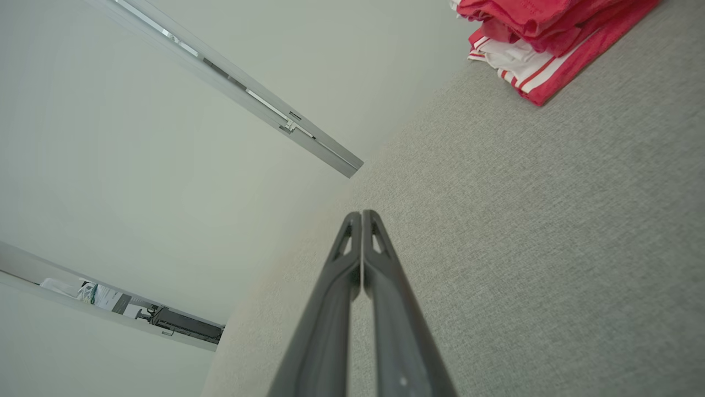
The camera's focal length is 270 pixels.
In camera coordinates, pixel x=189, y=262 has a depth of 105.3 centimetres.
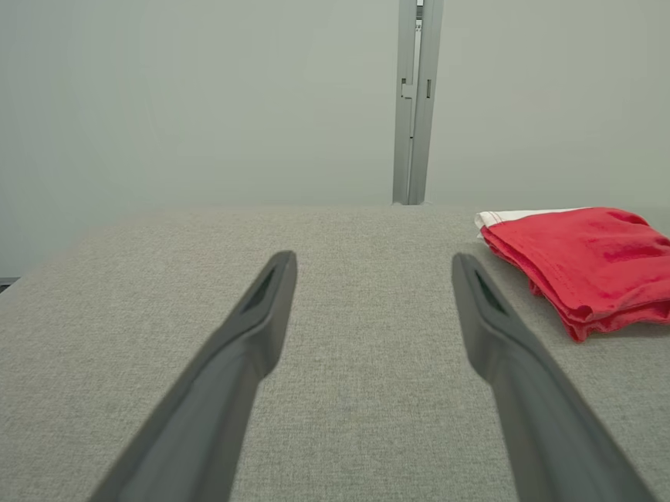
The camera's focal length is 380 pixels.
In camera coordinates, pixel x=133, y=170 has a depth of 82.7 centimetres.
